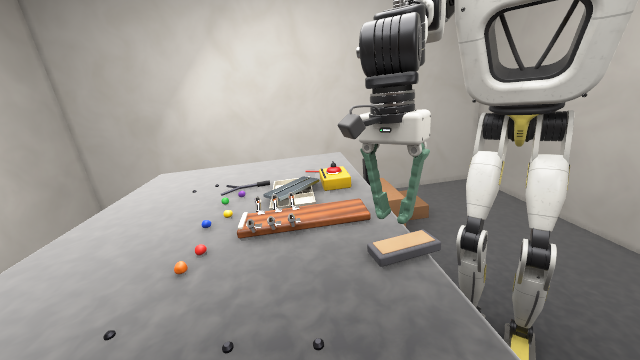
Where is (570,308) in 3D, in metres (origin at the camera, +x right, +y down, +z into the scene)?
(1.212, 0.622, 1.288)

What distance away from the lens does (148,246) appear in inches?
27.29

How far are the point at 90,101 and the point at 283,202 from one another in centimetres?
259.2

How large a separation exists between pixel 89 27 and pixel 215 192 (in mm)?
2333

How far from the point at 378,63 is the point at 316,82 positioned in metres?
2.335

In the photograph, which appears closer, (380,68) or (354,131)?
(354,131)

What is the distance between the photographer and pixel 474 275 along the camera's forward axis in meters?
1.063

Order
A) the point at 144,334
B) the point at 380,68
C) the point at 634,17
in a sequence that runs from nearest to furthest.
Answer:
the point at 380,68, the point at 144,334, the point at 634,17

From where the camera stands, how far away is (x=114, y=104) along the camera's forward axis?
2.425 m

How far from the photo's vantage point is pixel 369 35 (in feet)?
1.126

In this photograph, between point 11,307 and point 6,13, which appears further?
point 6,13

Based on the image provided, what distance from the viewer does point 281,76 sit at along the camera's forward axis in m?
2.502

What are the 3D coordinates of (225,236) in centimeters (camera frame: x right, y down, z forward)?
(-24.9, 14.9, 70.2)

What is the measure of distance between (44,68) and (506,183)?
428.0cm

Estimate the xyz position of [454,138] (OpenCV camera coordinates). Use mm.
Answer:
(1453, -448, 2874)

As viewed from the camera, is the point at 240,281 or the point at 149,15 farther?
the point at 149,15

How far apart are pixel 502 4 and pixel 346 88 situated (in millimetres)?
1900

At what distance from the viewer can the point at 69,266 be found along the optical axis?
64.0cm

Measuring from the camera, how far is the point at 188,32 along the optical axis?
2.314 m

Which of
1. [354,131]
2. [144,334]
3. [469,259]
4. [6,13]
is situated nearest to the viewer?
[354,131]

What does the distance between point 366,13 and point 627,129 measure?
203.2cm

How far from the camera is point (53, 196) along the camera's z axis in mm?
2211

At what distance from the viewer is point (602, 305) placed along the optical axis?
128.5cm
